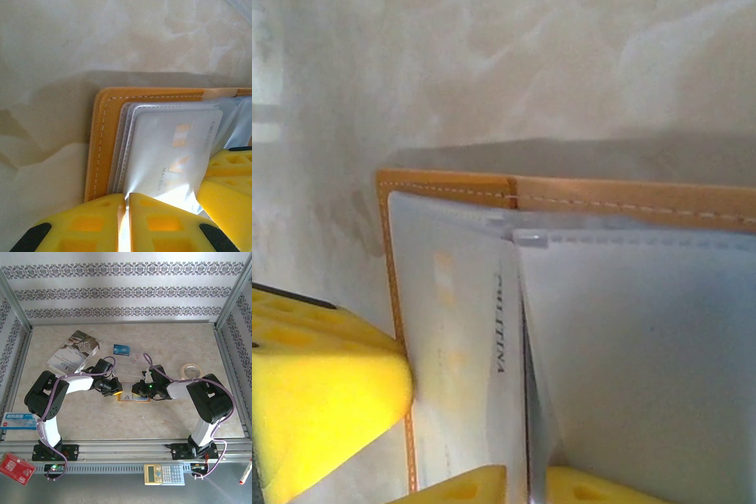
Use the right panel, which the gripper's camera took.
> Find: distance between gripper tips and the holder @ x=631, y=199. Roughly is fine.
~5 centimeters
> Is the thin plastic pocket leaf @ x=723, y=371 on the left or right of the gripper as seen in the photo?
right
